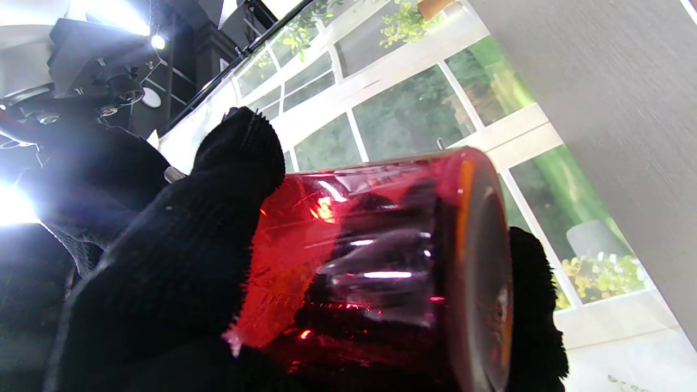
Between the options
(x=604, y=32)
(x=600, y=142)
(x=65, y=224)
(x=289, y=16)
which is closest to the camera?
(x=65, y=224)

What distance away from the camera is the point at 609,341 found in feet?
1.143

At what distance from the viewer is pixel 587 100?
0.311 meters

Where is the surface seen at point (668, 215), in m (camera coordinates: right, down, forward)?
(0.290, 0.006, 0.258)

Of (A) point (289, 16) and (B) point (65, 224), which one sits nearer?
(B) point (65, 224)

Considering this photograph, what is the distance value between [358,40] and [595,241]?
2.195 ft

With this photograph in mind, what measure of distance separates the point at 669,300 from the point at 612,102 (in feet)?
0.755

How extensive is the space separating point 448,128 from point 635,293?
34.7 cm

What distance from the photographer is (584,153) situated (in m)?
0.373

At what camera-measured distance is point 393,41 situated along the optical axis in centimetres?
69.5

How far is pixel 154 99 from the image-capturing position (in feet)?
9.266

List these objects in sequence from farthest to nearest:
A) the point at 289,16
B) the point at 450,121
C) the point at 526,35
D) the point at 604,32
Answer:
the point at 289,16 → the point at 450,121 → the point at 526,35 → the point at 604,32

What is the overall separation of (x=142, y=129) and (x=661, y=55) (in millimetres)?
3108

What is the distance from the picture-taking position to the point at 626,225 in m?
0.344

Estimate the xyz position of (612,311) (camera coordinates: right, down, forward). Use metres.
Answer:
(0.329, 0.125, 0.355)

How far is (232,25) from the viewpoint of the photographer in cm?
365.3

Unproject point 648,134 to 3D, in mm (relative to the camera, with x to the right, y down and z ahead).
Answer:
(252, -61, 239)

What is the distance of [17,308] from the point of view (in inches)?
67.95

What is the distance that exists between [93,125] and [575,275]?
0.521 meters

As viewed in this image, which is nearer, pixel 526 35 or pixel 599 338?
pixel 599 338

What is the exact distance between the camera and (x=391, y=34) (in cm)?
70.6

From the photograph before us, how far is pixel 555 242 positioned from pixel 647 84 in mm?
246

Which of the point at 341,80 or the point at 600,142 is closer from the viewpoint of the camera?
the point at 600,142
